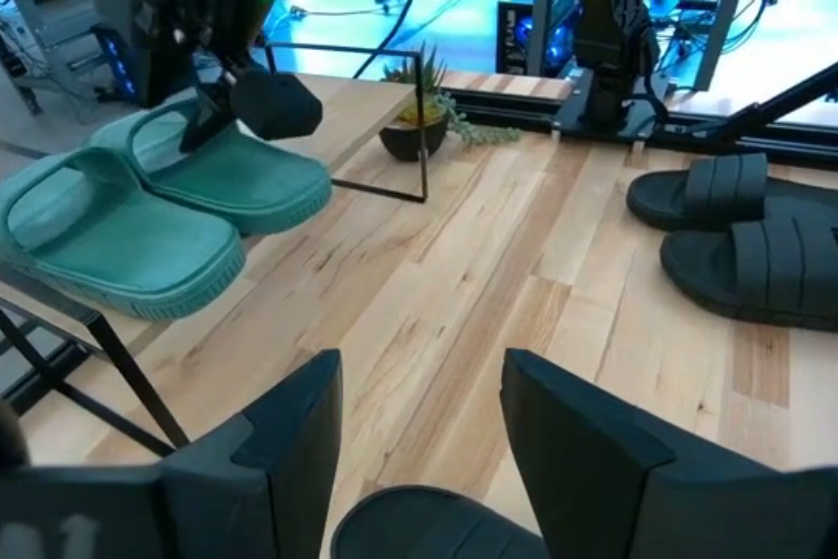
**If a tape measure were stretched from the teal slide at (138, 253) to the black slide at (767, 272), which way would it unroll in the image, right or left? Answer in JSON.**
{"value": "right"}

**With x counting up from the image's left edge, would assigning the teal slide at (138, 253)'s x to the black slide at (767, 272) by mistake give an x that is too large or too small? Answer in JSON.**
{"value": "too small"}

